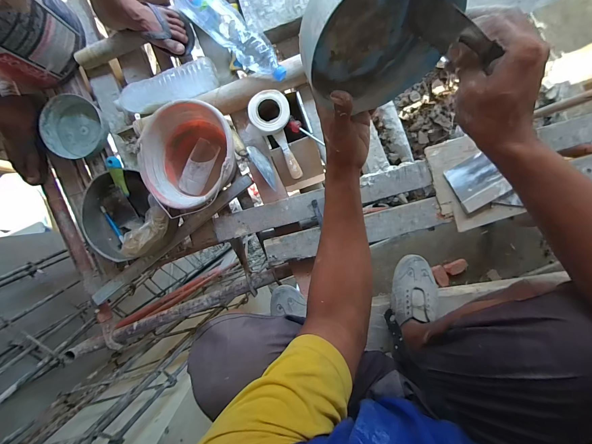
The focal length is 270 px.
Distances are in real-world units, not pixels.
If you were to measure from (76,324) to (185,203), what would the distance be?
2.978 feet

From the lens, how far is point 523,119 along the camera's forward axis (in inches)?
9.57

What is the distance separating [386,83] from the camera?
14.27 inches

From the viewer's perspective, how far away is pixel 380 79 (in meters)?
0.368

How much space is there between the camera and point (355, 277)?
1.193 ft

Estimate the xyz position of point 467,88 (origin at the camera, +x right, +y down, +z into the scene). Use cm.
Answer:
(16.2, -12.6, 25.2)

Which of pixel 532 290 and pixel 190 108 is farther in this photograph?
pixel 190 108

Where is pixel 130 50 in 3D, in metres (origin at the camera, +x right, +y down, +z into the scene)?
(-0.482, -0.499, 0.780)

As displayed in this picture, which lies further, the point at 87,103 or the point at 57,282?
the point at 57,282

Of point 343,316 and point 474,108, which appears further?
point 343,316

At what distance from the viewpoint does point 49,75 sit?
0.755 metres

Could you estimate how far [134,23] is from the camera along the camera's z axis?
66.5cm

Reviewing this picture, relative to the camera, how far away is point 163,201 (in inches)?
25.66

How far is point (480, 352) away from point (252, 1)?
34.60 inches

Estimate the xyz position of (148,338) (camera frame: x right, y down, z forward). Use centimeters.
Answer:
(-61.4, 48.4, 111.5)

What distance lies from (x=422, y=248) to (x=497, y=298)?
2.375 meters

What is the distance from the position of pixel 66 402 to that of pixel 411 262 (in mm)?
1097

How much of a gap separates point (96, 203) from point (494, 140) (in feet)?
3.111

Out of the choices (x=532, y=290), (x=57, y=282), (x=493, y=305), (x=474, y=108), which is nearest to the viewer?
(x=474, y=108)

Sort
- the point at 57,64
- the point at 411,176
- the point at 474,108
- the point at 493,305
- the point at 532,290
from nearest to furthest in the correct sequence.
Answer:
the point at 474,108 < the point at 532,290 < the point at 493,305 < the point at 411,176 < the point at 57,64

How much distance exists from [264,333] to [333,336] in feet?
0.288

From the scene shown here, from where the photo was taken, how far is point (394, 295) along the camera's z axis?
64.8 cm

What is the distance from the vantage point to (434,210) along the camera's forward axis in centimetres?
66.8
